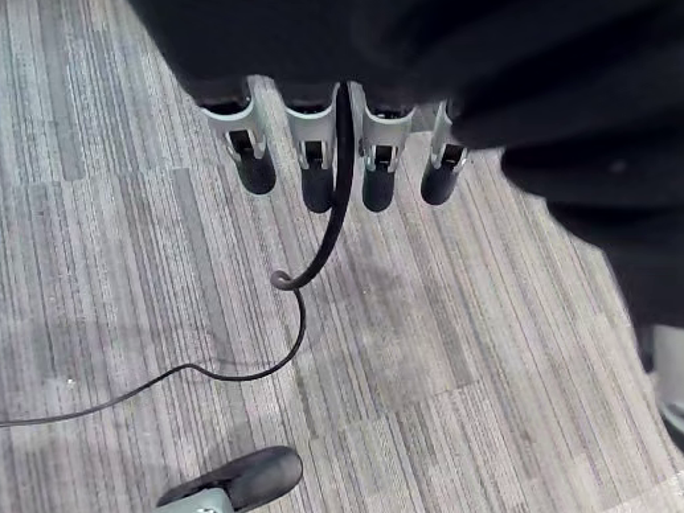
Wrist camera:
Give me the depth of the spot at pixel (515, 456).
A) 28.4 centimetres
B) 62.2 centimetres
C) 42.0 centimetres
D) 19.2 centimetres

B

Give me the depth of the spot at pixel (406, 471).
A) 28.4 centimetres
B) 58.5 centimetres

B

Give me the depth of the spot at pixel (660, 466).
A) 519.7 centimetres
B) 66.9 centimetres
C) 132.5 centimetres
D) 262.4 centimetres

B

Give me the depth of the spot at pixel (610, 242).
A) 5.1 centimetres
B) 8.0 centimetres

B

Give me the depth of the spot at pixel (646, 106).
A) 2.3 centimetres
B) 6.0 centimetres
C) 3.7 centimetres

B

